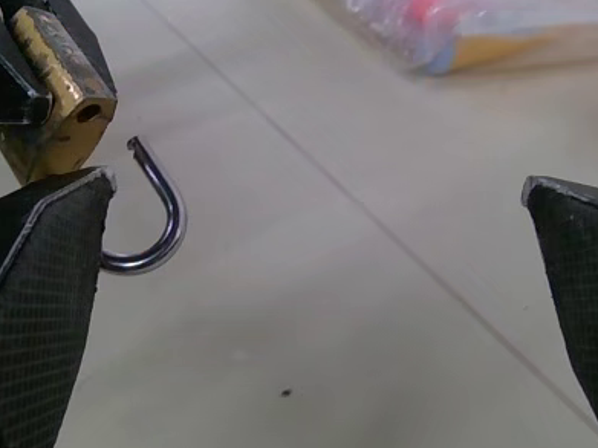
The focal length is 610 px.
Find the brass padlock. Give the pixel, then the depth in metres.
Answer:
(60,94), 0.097 metres

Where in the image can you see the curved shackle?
[178, 219]

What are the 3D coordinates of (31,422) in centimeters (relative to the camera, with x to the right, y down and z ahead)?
(-3.0, 2.3, 6.8)

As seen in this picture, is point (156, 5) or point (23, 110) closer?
point (23, 110)

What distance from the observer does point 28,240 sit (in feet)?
0.22

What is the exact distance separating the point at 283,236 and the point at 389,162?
0.287 feet

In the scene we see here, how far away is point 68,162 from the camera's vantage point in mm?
104

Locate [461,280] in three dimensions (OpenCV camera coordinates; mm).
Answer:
(74, 26, 286)

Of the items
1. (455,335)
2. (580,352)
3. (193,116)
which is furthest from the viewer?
(193,116)

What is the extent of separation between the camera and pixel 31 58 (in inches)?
3.98

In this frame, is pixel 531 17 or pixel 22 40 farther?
pixel 531 17

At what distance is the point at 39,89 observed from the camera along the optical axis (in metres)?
0.10

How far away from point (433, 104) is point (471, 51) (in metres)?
0.04

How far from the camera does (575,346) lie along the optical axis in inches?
3.56

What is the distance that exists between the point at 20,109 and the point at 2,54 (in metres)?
0.01

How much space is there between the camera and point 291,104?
0.39m

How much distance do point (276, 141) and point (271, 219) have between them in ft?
0.22

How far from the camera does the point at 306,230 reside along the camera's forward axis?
11.97 inches

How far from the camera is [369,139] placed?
364mm
